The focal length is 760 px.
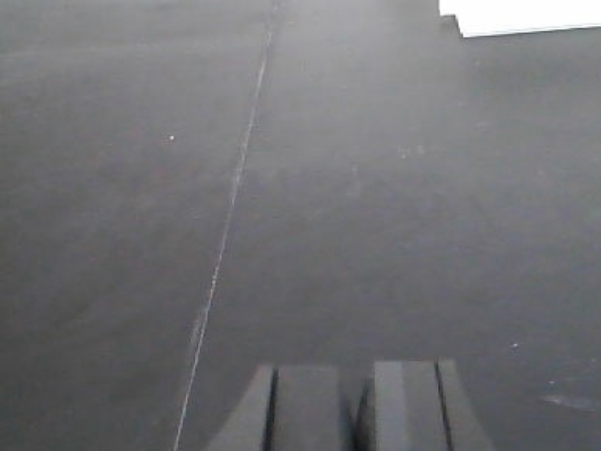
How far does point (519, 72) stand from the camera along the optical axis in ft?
1.71

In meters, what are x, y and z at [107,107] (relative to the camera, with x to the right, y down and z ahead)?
(-0.134, -0.082, 0.544)

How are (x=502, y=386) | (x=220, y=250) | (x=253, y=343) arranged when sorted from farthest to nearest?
(x=220, y=250) → (x=253, y=343) → (x=502, y=386)

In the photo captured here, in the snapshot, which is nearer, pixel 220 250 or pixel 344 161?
pixel 220 250

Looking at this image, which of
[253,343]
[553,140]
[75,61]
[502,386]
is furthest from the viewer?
[75,61]

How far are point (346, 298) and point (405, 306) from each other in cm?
2.8

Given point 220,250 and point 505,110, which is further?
point 505,110

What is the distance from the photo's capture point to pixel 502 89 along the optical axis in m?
0.50

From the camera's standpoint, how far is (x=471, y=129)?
1.517 feet

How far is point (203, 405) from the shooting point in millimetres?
307

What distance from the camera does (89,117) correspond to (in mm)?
535

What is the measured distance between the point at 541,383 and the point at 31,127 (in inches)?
15.09

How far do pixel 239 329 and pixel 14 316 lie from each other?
0.11m

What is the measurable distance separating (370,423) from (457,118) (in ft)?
1.32

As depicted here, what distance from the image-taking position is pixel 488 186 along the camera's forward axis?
0.41 m

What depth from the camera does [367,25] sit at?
624 mm

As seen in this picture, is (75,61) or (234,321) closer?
(234,321)

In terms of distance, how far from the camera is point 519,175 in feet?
1.36

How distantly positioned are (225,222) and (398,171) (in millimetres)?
103

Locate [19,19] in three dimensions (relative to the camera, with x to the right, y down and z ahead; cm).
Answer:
(-25.2, -18.6, 71.3)

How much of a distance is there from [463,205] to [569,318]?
97 mm

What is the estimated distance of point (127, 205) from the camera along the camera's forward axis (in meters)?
0.44

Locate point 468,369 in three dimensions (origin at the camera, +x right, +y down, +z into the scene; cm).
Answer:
(6.8, 5.8, 30.5)
